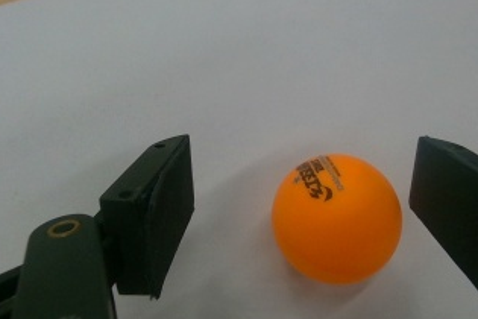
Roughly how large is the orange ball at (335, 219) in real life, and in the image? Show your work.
Real size ≈ 3.8 cm
Endpoints: (272, 219), (401, 219)
Size in pixels = 401 − 272 = 129 px
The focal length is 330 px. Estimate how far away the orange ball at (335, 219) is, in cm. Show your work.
Distance from the camera = focal length × real size / size in pixels = 330 × 3.8 / 129 = 9.7 cm
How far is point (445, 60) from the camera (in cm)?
17.3
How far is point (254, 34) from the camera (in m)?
0.168
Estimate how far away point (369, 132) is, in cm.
14.7
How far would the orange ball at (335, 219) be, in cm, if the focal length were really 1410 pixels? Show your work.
Distance from the camera = focal length × real size / size in pixels = 1410 × 3.8 / 129 = 41.5 cm
